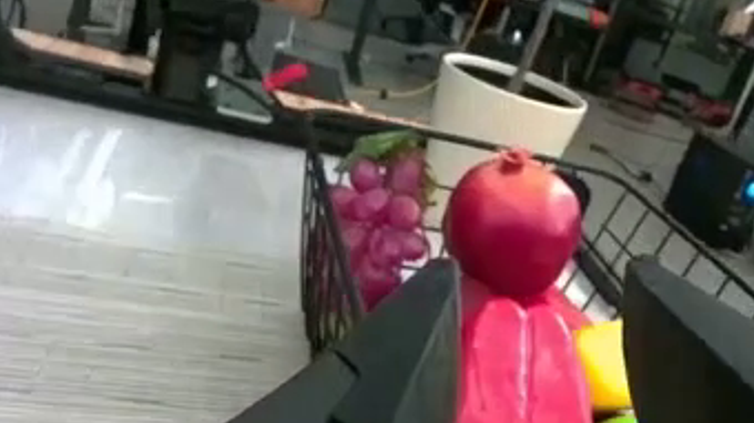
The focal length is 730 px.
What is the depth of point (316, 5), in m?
1.604
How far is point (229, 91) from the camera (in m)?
0.701
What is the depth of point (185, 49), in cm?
64.4
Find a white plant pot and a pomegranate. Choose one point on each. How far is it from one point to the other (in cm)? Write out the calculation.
White plant pot: at (480, 111), depth ≈ 57.0 cm
Pomegranate: at (515, 209), depth ≈ 39.1 cm
Offset in the image plane ≈ 7.2 cm
Depth offset = 57.0 − 39.1 = 17.9 cm
Distance = √(offset in the image plane² + depth offset²) = √(7.2² + 17.9²) = 19.3 cm
